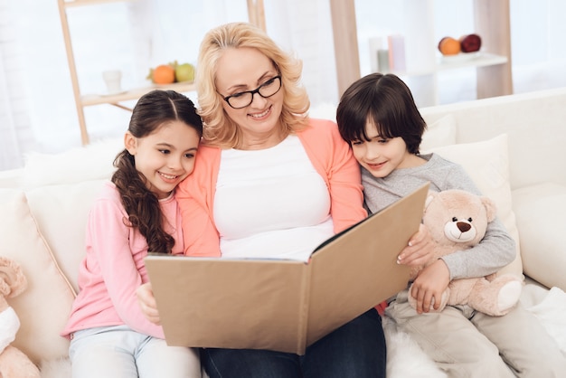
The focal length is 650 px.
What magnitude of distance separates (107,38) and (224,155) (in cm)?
215

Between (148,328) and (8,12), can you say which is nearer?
(148,328)

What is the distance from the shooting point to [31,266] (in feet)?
5.26

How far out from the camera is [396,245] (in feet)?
4.27

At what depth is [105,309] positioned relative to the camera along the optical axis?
156 centimetres

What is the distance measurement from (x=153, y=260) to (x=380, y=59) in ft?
8.40

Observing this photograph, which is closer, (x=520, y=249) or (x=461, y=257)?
(x=461, y=257)

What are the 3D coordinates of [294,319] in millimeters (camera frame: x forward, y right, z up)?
(1269, 22, -256)

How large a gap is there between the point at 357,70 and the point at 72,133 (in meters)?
1.63

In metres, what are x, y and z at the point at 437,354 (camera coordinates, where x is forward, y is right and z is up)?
(1.49, 0.35, -0.38)

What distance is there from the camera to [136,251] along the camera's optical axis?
1.58 meters

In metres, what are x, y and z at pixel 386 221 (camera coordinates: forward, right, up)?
(1.21, 0.19, -0.06)

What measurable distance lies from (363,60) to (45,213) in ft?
8.92

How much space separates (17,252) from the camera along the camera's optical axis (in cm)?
159

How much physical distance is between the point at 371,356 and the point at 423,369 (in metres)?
0.13

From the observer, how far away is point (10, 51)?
11.2ft

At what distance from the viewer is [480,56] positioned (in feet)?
12.0

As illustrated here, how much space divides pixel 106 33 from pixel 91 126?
0.53m

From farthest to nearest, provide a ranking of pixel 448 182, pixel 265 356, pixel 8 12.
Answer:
1. pixel 8 12
2. pixel 448 182
3. pixel 265 356

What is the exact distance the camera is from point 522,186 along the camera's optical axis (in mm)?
2084

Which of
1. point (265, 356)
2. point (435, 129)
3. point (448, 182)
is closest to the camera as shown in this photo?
point (265, 356)

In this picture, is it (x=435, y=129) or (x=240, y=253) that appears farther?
(x=435, y=129)

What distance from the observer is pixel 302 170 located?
5.45 feet
